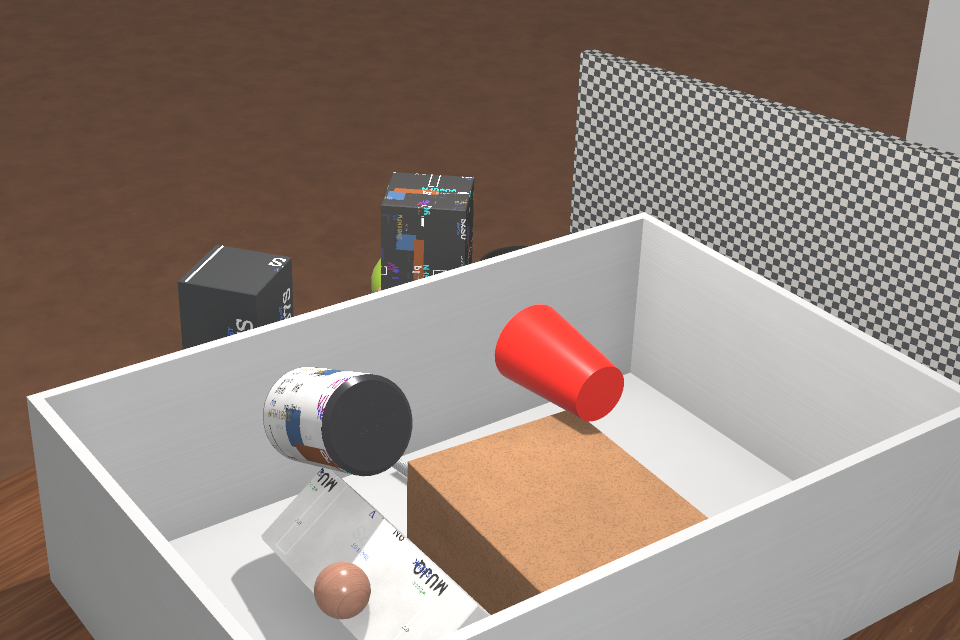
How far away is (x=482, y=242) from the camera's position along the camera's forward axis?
3337 mm

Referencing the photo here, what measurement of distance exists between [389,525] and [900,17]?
159.05 inches

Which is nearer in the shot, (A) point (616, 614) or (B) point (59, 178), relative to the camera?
(A) point (616, 614)

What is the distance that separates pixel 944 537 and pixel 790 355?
0.204 m

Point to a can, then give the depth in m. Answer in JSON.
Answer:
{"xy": [338, 420], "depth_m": 1.112}

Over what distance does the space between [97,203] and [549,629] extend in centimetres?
267.5

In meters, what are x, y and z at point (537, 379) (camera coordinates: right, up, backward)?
(0.047, -0.049, -1.279)

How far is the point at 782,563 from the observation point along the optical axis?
110.0cm

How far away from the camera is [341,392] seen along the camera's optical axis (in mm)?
1114

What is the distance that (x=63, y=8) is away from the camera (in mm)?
4636

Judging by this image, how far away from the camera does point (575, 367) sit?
125.6 centimetres

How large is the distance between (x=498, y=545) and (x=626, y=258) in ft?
1.363

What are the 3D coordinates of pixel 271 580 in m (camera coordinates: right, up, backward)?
(-0.165, -0.206, -1.235)

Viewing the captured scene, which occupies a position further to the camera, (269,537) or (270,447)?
(270,447)

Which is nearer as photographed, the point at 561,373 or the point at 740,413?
the point at 561,373

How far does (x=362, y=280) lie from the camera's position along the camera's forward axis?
3169mm

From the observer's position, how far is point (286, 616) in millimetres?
1197

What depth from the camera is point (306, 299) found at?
3091 mm
